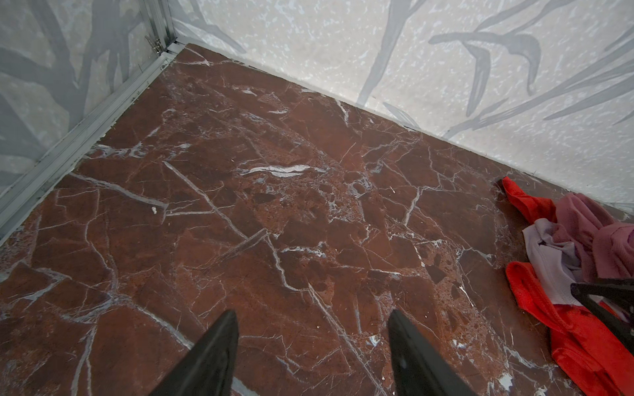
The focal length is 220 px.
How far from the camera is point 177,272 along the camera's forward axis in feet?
0.75

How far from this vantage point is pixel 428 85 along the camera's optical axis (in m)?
0.42

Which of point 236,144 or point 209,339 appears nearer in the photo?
point 209,339

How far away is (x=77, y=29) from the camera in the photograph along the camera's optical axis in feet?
0.95

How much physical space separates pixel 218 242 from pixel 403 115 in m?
0.42

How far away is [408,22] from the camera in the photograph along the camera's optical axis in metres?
0.35

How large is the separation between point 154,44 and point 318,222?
430 mm

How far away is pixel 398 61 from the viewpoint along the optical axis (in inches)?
15.51

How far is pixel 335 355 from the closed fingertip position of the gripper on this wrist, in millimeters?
173

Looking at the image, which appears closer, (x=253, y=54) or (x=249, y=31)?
(x=249, y=31)

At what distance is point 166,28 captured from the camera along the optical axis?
0.40m

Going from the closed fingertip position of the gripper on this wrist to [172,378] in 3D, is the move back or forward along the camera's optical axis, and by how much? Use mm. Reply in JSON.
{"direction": "back", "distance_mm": 32}

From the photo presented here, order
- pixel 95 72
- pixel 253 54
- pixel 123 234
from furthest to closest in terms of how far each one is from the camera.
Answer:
pixel 253 54, pixel 95 72, pixel 123 234

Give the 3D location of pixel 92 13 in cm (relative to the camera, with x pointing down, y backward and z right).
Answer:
(-23.3, -30.1, -30.2)

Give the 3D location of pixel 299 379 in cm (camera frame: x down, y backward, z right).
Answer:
(16.4, -21.4, -1.6)

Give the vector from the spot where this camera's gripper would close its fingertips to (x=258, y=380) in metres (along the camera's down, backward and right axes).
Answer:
(0.107, -0.111, -0.053)

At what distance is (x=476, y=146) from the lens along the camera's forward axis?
1.623 feet

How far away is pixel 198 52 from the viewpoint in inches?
15.15

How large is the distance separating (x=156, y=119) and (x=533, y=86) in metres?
0.61

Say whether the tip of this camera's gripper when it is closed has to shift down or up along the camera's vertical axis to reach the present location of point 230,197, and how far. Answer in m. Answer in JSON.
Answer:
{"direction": "up", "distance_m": 0.050}

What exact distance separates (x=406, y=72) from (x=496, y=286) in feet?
1.17

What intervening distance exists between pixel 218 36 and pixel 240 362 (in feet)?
1.58

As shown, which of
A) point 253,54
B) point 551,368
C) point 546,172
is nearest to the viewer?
point 551,368

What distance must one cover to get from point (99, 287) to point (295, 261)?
18.7 cm

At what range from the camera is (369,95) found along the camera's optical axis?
1.479 ft

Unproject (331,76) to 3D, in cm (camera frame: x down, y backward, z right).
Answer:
(-22.0, -43.4, 3.0)

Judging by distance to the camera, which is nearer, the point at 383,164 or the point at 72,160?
the point at 72,160
